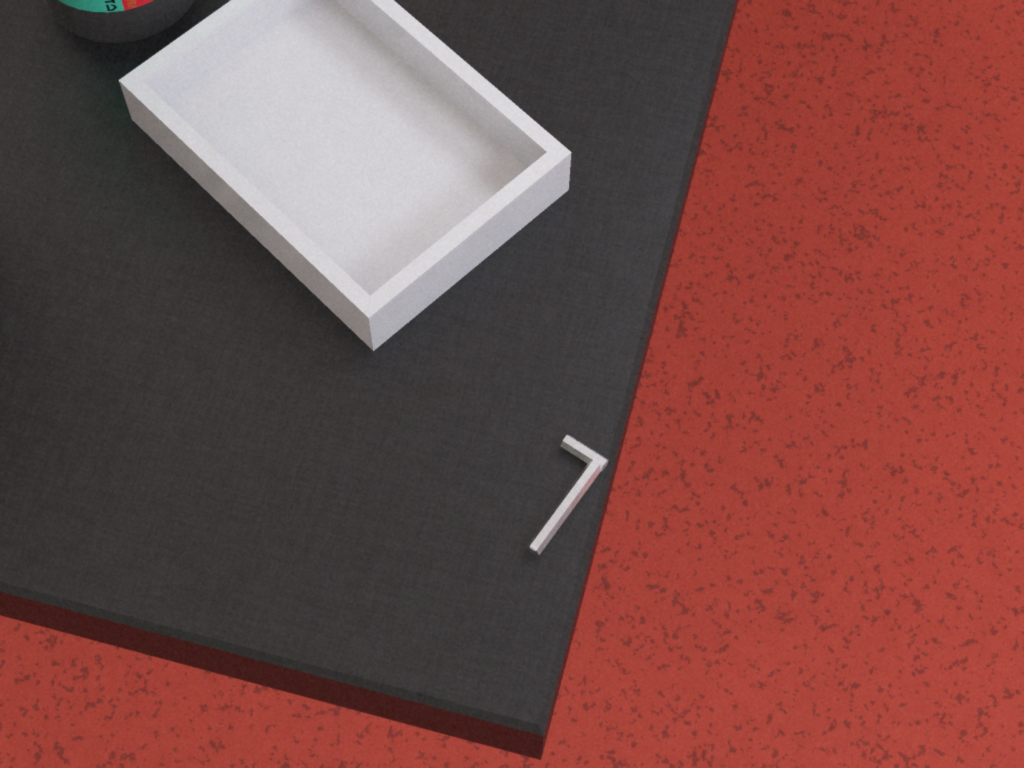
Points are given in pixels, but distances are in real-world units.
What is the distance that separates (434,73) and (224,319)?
99mm

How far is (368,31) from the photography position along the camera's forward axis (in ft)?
1.707

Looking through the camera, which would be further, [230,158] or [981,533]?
[981,533]

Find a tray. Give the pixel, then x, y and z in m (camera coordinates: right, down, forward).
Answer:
[349, 148], at (-0.049, -0.071, 0.501)

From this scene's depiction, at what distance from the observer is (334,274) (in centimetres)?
46.3

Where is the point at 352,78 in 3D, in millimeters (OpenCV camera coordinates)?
(-49, -94, 512)

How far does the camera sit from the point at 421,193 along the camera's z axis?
0.494 meters

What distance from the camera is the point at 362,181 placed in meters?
0.496

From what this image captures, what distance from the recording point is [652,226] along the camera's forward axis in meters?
0.493

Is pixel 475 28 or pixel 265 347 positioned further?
pixel 475 28

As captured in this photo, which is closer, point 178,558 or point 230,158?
point 178,558

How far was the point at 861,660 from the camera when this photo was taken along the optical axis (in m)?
1.152

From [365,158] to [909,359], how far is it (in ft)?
2.727

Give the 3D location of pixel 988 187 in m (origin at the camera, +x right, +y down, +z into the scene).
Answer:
(0.378, -0.156, 1.323)

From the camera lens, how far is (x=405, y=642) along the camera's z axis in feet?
1.433

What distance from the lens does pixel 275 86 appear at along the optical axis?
511 millimetres

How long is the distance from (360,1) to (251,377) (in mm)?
125

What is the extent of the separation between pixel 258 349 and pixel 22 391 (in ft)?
0.218
